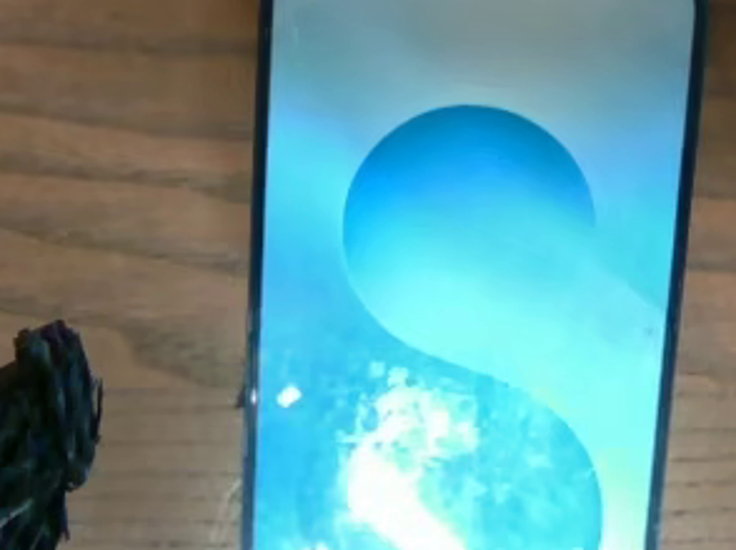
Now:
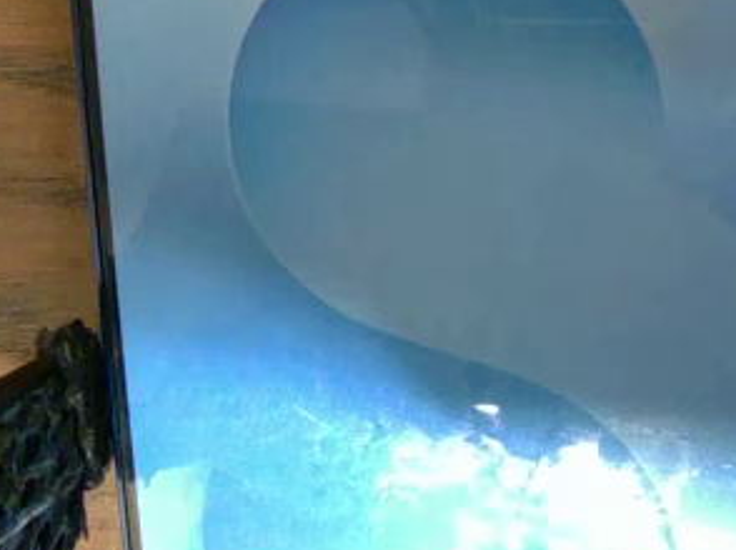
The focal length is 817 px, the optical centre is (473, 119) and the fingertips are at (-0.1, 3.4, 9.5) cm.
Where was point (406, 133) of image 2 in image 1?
[449, 232]
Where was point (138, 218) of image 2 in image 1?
[281, 278]
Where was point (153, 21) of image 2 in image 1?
[302, 157]
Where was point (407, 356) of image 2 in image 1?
[440, 366]
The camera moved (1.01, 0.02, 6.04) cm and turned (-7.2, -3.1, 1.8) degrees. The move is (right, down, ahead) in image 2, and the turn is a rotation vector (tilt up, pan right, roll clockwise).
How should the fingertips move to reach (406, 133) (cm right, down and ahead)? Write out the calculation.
Same point in image 1: (449, 232)
Lens distortion: small
Without the rotation = (449, 232) rotated by (7.2, 3.1, -1.8) degrees = (495, 129)
Disparity in x = 495 - 406 = 89 px
Pixels from centre = 495 - 473 = 22 px
Depth = (focal length × move right - pixels from centre × move ahead) / disparity = (817 × 1.01 - 22 × 6.04) / 89 = (825.17 - 132.88) / 89 = 692.29 / 89 = 7.8 cm
Right of the camera = (x - centre x) × depth / focal length = (406 - 473) × 7.8 / 817 = -0.6 cm
Down from the camera = (y - centre y) × depth / focal length = (133 - 119) × 7.8 / 817 = 0.1 cm
From the fingertips = (right, down, depth) - fingertips = (-0.6, 0.1, 7.8) - (-0.1, 3.4, 9.5) = (-0.5, -3.3, -1.7) cm
Between the fingers? no
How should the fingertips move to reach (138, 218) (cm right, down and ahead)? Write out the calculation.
Same point in image 1: (281, 278)
Lens distortion: small
Without the rotation = (281, 278) rotated by (7.2, 3.1, -1.8) degrees = (333, 177)
Disparity in x = 333 - 138 = 195 px
Pixels from centre = 333 - 473 = -140 px
Depth = (focal length × move right - pixels from centre × move ahead) / disparity = (817 × 1.01 - (-140) × 6.04) / 195 = (825.17 - (-845.6)) / 195 = 1670.77 / 195 = 8.6 cm
Right of the camera = (x - centre x) × depth / focal length = (138 - 473) × 8.6 / 817 = -3.5 cm
Down from the camera = (y - centre y) × depth / focal length = (218 - 119) × 8.6 / 817 = 1.0 cm
From the fingertips = (right, down, depth) - fingertips = (-3.5, 1.0, 8.6) - (-0.1, 3.4, 9.5) = (-3.4, -2.4, -0.9) cm
Between the fingers? no
